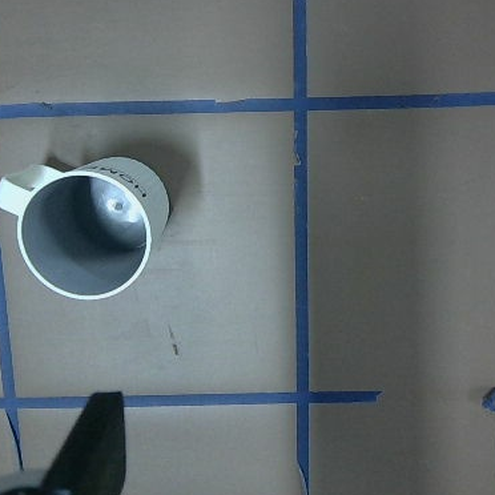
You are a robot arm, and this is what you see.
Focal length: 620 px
Lateral shift needed to align the end effector with the handle? No need to be exact. Answer: Roughly 0.17 m left for the handle.
Where is the handle vertically relative to where my hand is pointing, in the wrist camera image? No need to be exact. Answer: 0.03 m up.
fingertips to the handle, forward component along the tool axis only? No need to be exact. Answer: 0.24 m along the approach axis.
